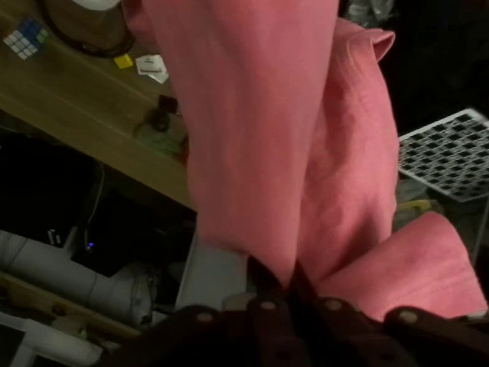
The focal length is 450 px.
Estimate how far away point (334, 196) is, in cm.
17.6
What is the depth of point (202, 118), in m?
0.156
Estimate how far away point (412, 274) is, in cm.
16.7
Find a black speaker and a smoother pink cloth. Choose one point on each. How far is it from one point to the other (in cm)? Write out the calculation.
Black speaker: pixel (31, 193), depth ~ 236.8 cm
Smoother pink cloth: pixel (272, 63), depth ~ 14.3 cm
Gap in the image plane ~ 88.0 cm
Depth gap = 236.8 - 14.3 = 222.5 cm
Straight-line distance = sqrt(gap in the image plane**2 + depth gap**2) = sqrt(88.0**2 + 222.5**2) = 239.3 cm
